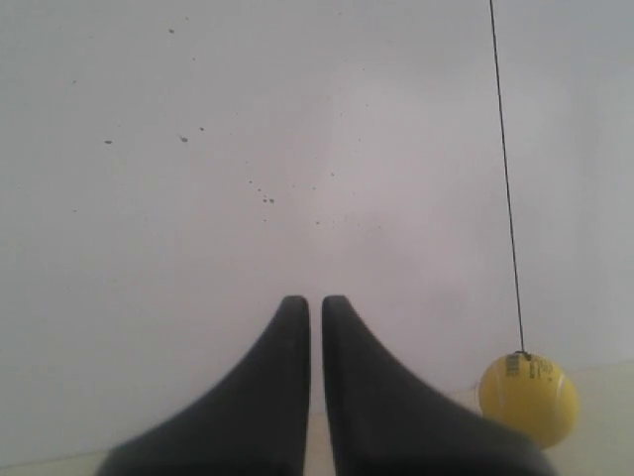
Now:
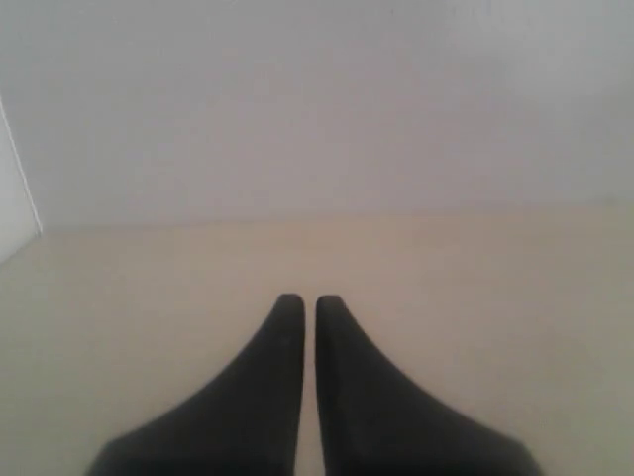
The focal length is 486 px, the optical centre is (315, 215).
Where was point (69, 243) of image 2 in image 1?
out of view
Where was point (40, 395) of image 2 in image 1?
out of view
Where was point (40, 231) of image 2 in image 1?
out of view
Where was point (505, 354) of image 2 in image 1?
out of view
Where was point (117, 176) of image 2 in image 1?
out of view
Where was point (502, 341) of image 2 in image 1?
out of view
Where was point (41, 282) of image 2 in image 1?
out of view
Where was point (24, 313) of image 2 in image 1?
out of view
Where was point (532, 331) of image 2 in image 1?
out of view
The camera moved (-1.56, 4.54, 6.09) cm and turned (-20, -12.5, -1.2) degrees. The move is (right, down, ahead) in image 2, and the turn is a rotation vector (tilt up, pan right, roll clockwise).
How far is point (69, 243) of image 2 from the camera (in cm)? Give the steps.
Match in image 1: out of view, so can't triangulate
Depth by eye ≈ 63.4 cm
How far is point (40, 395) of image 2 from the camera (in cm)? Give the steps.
Match in image 1: out of view, so can't triangulate
Depth by eye ≈ 38.0 cm
